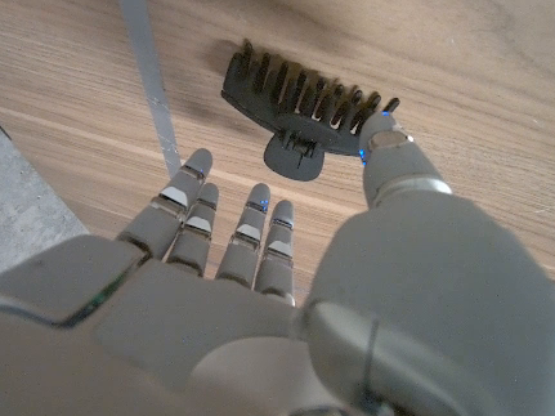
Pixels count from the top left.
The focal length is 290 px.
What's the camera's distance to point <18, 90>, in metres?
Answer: about 0.250 m
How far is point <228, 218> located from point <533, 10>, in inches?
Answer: about 11.7 in
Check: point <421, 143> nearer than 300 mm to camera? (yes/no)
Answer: yes
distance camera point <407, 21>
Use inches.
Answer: about 6.1 in
